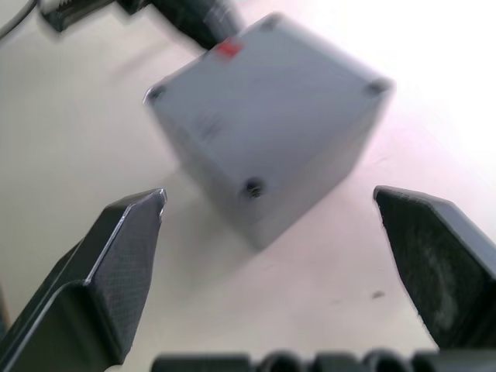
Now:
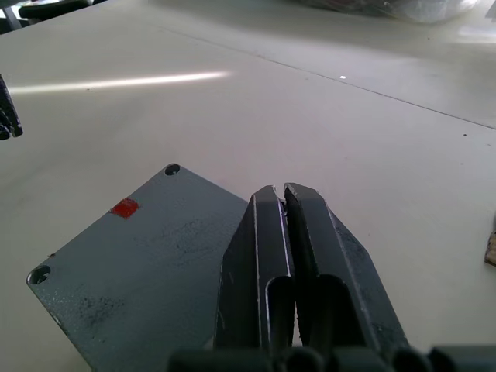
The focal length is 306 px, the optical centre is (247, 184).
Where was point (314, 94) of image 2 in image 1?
out of view
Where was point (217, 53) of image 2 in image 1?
out of view
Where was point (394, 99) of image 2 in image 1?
out of view
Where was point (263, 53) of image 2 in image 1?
out of view
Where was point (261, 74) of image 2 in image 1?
out of view
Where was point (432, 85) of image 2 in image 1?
out of view
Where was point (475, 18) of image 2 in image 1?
out of view
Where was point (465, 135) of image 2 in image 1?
out of view
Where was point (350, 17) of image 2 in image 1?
out of view
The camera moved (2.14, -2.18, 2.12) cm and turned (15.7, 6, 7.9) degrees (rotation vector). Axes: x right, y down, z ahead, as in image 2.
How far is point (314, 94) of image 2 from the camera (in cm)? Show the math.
In image 1: out of view, so can't triangulate
Depth ~ 28.5 cm
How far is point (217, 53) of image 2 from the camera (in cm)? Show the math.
In image 1: out of view, so can't triangulate
Depth ~ 37.8 cm
